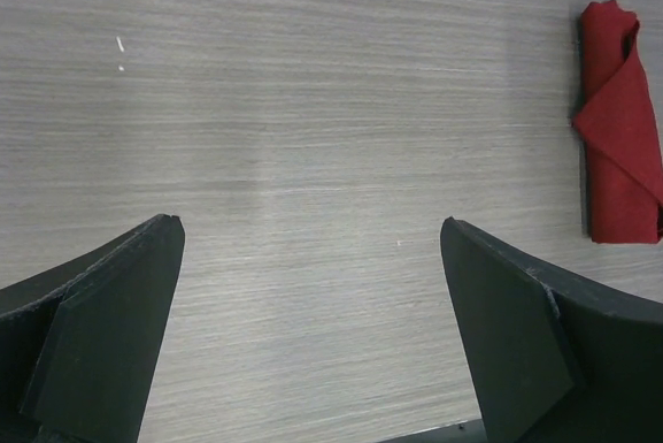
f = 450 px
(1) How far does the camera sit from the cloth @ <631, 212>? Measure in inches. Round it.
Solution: Around 17 inches
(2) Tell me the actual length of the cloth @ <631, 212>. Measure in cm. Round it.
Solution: Around 23 centimeters
